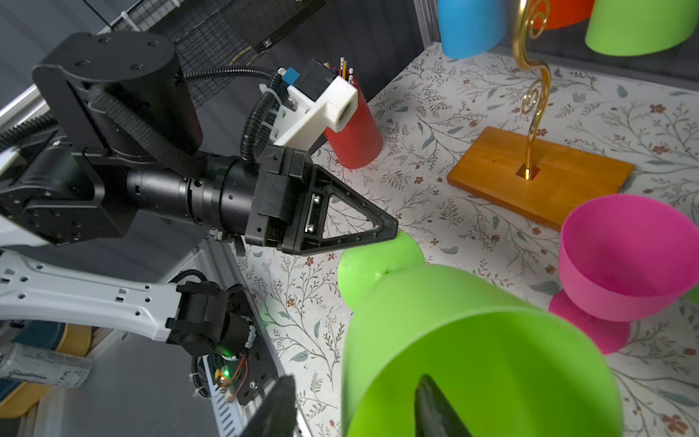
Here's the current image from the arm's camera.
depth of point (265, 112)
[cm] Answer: That's 22.5 centimeters.
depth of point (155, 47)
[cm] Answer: That's 18.4 centimeters.
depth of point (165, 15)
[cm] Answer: That's 48.8 centimeters.
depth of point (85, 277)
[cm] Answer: That's 37.5 centimeters.
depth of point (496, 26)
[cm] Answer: That's 36.9 centimeters.
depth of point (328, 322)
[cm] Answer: That's 47.6 centimeters.
